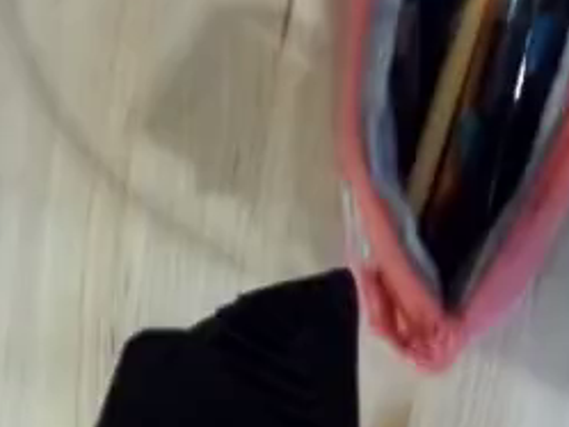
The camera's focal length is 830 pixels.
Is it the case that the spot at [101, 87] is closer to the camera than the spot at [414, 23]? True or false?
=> False
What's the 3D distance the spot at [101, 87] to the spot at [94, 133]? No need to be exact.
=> Approx. 0.02 metres
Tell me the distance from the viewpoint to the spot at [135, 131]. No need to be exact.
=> Approx. 0.37 metres
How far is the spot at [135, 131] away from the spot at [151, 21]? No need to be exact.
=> Approx. 0.05 metres
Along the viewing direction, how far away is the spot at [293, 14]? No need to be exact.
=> Approx. 0.35 metres
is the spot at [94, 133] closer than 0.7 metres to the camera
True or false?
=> True
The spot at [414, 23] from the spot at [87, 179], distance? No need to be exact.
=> Approx. 0.16 metres
